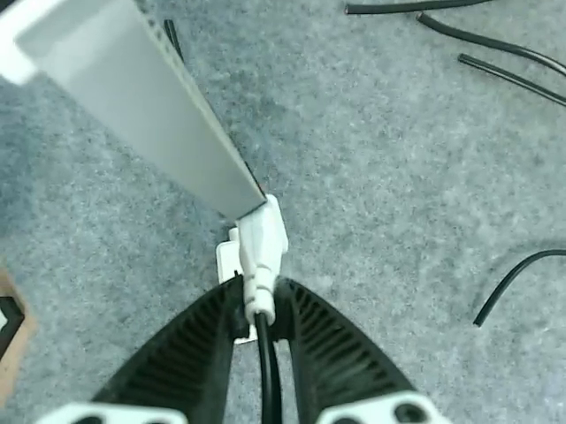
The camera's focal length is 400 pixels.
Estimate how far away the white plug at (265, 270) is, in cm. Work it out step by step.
Actual span ~ 3.8 cm
Edges: (260, 207), (270, 324)
Span in the image = sqrt((270 - 260)**2 + (324 - 207)**2) = 117 px
Distance = focal length * actual span / span in the image = 400 * 3.8 / 117 = 13.0 cm
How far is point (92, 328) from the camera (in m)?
0.19
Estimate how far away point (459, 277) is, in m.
0.22
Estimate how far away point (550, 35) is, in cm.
26.9
